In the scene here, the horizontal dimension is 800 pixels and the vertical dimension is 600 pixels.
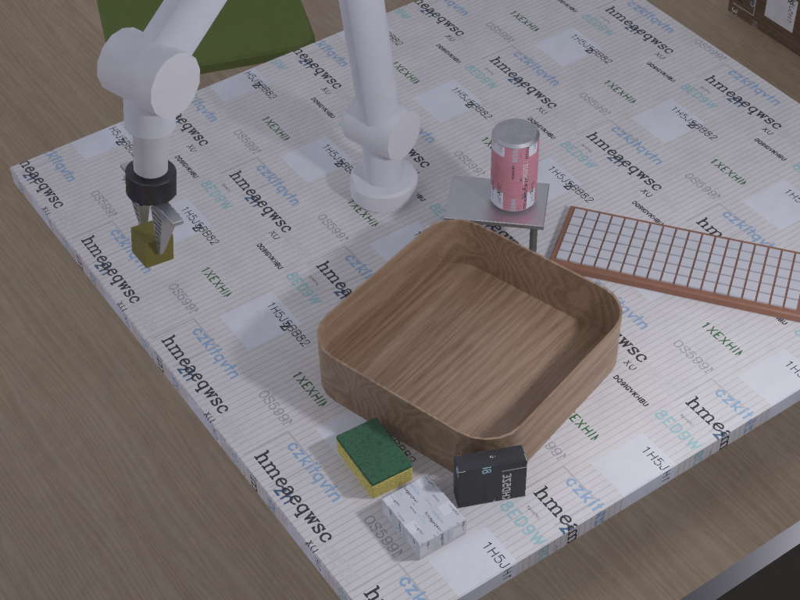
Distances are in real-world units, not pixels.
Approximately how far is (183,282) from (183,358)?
149 mm

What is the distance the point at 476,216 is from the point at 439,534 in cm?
52.2

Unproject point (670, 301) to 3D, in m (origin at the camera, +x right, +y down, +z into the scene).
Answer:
(0.378, 0.003, 2.031)

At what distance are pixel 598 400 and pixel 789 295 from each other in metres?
0.33

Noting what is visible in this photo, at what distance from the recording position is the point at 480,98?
2372 millimetres

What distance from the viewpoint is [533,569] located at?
2696mm

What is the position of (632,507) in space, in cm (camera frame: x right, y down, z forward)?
(44.6, 39.8, 279.1)

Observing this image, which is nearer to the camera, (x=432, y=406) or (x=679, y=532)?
(x=432, y=406)

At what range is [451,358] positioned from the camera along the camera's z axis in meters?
1.96

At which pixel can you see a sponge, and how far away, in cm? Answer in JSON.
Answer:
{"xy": [374, 458], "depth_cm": 180.7}

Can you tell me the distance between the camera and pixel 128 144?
230.9cm

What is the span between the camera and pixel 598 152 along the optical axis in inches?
89.24

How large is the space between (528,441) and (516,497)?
0.07 metres

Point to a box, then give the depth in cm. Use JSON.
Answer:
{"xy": [489, 476], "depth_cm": 175.5}

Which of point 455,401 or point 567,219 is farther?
point 567,219

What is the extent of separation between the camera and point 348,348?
198.0 centimetres

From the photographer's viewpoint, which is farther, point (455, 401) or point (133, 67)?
point (455, 401)

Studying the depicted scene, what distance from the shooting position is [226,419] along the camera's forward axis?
74.77 inches

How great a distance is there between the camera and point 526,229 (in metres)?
2.15
